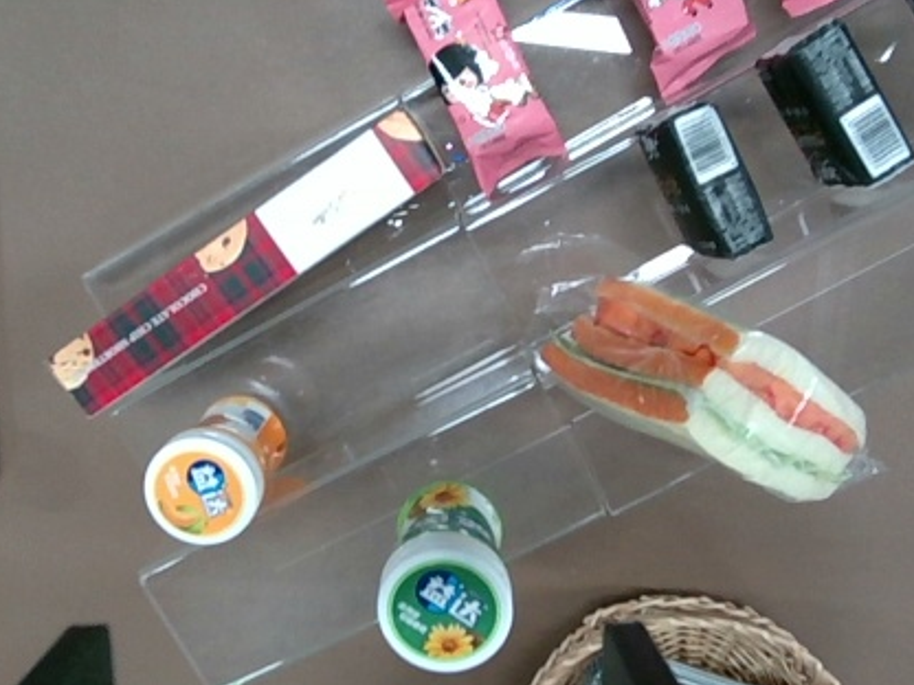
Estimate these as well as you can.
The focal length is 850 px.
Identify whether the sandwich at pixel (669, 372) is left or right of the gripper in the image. Right.
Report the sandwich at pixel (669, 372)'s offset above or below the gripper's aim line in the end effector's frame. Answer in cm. The gripper should go 2.3cm up.
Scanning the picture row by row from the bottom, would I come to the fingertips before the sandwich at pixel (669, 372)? Yes.
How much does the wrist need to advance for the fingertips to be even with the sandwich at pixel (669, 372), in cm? Looks like 15.6cm.
